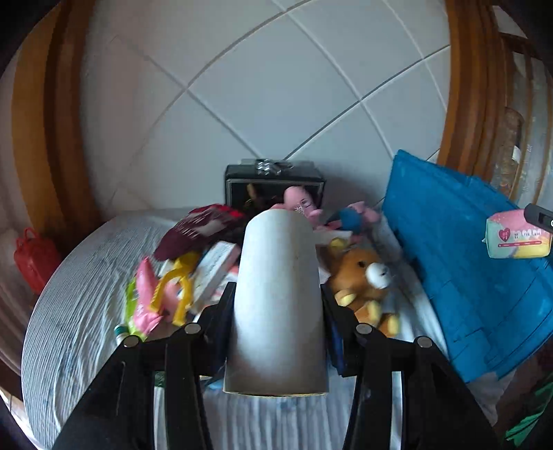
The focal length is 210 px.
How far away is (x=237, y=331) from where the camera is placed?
0.269 feet

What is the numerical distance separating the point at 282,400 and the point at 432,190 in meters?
0.48

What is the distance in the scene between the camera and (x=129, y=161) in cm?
58.4

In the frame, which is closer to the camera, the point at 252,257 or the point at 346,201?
the point at 252,257

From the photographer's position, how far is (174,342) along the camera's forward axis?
0.205ft

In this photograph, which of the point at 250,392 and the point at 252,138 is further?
the point at 252,138

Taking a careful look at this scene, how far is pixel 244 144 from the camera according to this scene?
25.32 inches

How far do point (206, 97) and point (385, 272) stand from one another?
659 mm

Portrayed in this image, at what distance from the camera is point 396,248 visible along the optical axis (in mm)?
494

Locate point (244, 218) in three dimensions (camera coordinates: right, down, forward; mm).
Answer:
(-59, -28, 394)

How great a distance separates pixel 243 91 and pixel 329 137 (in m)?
0.33

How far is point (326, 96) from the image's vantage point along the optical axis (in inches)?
22.94

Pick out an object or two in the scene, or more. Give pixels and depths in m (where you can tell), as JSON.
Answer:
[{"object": "striped bedsheet", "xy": [76, 312]}, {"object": "white paper roll", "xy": [278, 305], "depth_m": 0.083}, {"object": "black tin case", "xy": [275, 187], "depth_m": 0.547}, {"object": "brown teddy bear", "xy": [363, 284], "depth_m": 0.307}, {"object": "red bag", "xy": [31, 260]}, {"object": "crate", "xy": [467, 270]}]

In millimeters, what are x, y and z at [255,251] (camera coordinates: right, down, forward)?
(-10, 8, 104)

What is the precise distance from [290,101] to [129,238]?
66.8cm

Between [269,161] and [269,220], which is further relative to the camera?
[269,161]

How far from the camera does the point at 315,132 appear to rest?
0.65 meters

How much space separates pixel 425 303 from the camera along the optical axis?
37.1 centimetres
